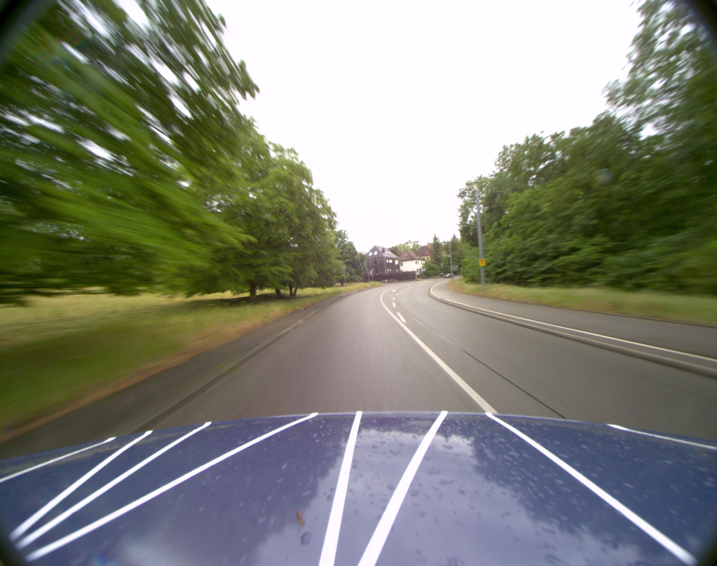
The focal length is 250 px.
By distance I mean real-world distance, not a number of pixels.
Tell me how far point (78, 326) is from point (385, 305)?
604 inches

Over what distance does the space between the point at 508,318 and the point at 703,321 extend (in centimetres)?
454

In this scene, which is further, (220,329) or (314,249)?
(314,249)

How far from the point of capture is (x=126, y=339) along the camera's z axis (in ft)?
22.2

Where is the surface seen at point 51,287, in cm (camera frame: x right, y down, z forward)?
(-940, 4, 767)

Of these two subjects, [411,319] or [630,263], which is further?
[630,263]

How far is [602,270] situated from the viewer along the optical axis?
1366cm

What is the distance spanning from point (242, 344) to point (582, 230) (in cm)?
1986

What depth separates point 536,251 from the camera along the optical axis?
59.8ft

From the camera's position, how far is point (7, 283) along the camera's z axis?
6219 millimetres

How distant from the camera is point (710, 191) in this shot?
14.8 meters

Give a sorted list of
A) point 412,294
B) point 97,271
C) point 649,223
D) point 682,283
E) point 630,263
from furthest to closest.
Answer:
point 412,294 > point 649,223 > point 630,263 > point 682,283 > point 97,271

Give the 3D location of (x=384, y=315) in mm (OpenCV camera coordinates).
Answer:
(1188, 1464, 12286)

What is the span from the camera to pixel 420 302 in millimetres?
18790

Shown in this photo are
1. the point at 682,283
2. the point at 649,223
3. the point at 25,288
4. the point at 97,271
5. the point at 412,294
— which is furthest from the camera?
the point at 412,294

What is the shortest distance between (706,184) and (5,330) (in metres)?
31.9

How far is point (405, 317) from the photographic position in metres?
11.7

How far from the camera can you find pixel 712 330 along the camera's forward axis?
5860mm

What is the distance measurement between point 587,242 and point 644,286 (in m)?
4.30

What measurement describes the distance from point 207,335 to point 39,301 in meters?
5.60

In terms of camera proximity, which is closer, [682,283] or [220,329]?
[220,329]

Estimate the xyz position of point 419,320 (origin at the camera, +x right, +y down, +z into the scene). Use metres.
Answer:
(2.48, 1.46, 10.57)

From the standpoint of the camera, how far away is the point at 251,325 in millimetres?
8516
